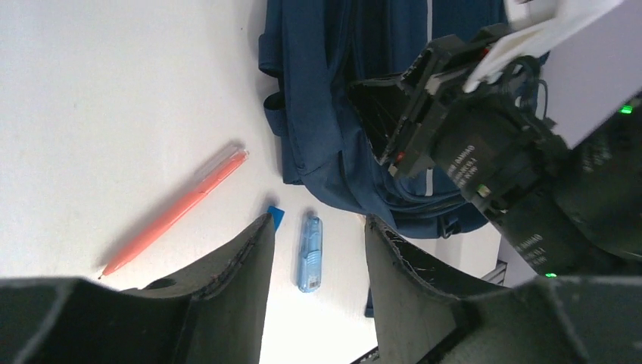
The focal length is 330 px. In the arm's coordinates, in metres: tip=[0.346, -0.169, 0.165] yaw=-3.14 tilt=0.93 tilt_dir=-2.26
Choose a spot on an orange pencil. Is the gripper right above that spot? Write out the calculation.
Orange pencil: pixel (230, 163)
Going straight down, the gripper lands at: (196, 174)
Offset right in the picture: about 0.029 m
Offset up in the picture: about 0.006 m
Picture right, in the arm's axes = (cos(yaw), sin(yaw)) = (cos(-3.14), sin(-3.14)) = (-1.000, -0.002)
Picture up, in the arm's axes = (-sin(yaw), cos(yaw)) = (0.002, -1.000)
Move = offset right * picture right + offset up * picture up = 0.029 * (-1.000, -0.002) + 0.006 * (0.002, -1.000) = (-0.029, -0.006) m
Goal = tip + move = (0.346, -0.169) + (-0.029, -0.006) = (0.317, -0.175) m
Distance to move = sqrt((-0.029)^2 + (-0.006)^2) = 0.030 m
Lined up (within 0.02 m)? 0.030 >= 0.02, so no
